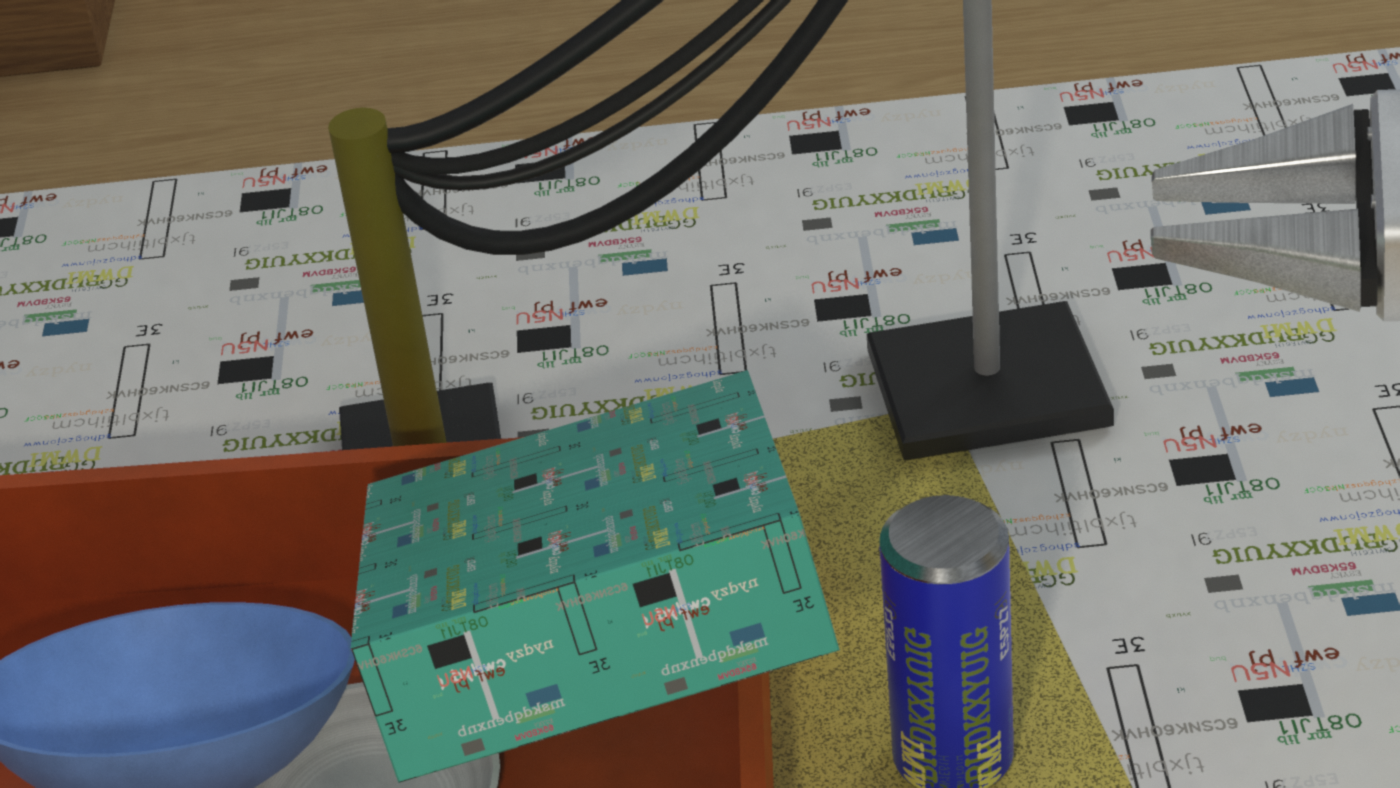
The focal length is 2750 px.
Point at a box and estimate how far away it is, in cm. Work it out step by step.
Position in the image: (582, 577)
Opposite edges: (351, 643), (797, 508)
Span in the image = sqrt((797 - 351)**2 + (643 - 508)**2) = 466 px
True span ~ 17.7 cm
Distance = focal length * true span / span in the image = 2750 * 17.7 / 466 = 104.5 cm
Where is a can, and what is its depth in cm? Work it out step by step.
Position in the image: (948, 642)
Opposite edges: (885, 643), (1010, 640)
Span in the image = sqrt((1010 - 885)**2 + (643 - 640)**2) = 125 px
True span ~ 5.2 cm
Distance = focal length * true span / span in the image = 2750 * 5.2 / 125 = 114.4 cm
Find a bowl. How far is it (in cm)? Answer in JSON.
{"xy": [172, 697], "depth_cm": 124.0}
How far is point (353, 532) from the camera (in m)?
1.313
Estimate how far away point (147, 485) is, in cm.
129.4
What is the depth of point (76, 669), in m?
1.232
